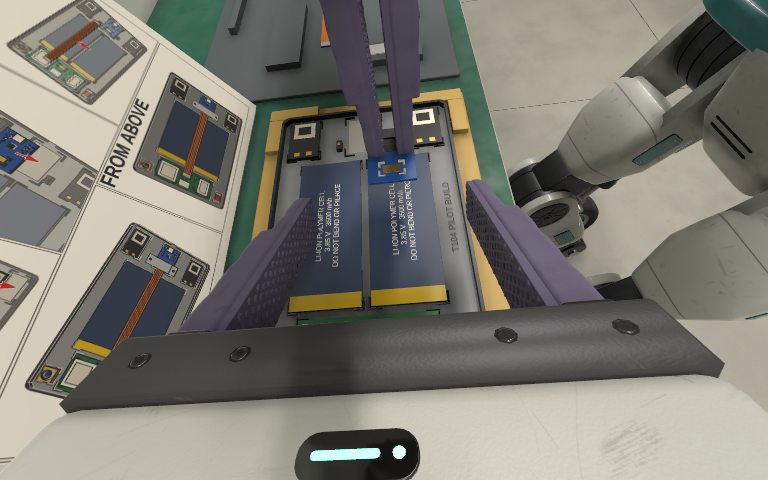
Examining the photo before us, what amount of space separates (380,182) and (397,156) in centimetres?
2.3

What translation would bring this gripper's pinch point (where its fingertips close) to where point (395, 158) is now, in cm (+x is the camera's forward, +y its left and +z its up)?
(1.8, -0.4, 3.5)

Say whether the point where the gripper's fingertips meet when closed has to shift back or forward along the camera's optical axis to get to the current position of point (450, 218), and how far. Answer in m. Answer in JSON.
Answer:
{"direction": "forward", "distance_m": 0.049}

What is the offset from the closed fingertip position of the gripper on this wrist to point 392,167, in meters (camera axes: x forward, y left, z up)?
(0.014, -0.002, 0.028)

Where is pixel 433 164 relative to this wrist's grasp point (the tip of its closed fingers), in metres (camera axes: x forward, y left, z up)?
(0.075, -0.038, 0.044)

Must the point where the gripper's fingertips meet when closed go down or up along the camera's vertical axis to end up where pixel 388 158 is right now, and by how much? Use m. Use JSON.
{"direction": "up", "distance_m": 0.035}

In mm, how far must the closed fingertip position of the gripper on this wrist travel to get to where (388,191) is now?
66

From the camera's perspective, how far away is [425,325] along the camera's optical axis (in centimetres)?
7.6

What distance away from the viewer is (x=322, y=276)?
0.794 ft

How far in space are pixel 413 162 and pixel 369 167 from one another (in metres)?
0.03

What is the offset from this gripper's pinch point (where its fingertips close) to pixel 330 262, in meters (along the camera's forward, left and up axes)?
(0.039, 0.043, -0.037)

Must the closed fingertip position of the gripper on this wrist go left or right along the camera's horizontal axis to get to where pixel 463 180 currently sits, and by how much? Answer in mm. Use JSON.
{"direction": "right", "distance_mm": 62}

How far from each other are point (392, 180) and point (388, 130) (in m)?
0.04

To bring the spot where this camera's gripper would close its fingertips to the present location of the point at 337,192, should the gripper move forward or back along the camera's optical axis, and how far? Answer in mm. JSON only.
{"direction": "forward", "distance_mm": 68}

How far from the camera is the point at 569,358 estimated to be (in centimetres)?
6.3

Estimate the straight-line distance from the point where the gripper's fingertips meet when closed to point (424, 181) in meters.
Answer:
0.07

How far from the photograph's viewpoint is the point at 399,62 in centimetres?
16.5

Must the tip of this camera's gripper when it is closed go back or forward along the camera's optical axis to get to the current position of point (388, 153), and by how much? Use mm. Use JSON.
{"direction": "forward", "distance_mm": 20}

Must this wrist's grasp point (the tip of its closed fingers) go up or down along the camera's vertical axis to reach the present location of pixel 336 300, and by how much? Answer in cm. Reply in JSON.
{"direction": "down", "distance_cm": 6.2}

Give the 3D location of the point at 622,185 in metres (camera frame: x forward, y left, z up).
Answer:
(1.126, -0.804, 0.184)
